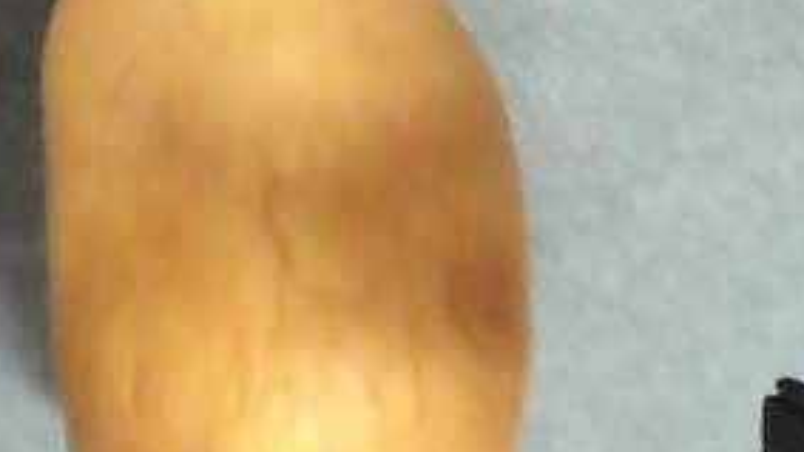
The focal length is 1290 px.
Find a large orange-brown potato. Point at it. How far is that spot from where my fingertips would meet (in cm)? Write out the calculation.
Where the fingertips would meet: pixel (338, 430), depth ~ 13.3 cm
Large orange-brown potato: pixel (291, 226), depth ~ 13.0 cm
Ahead = object depth - fingertip depth = 13.0 - 13.3 = -0.3 cm
Right of the fingertips ~ -0.5 cm
Down from the fingertips ~ -2.1 cm
Distance = sqrt(ahead**2 + right**2 + down**2) = sqrt((-0.3)**2 + (-0.5)**2 + (-2.1)**2) = 2.2 cm
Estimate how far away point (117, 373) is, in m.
0.134
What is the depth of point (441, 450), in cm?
13.9
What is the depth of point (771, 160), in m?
0.203
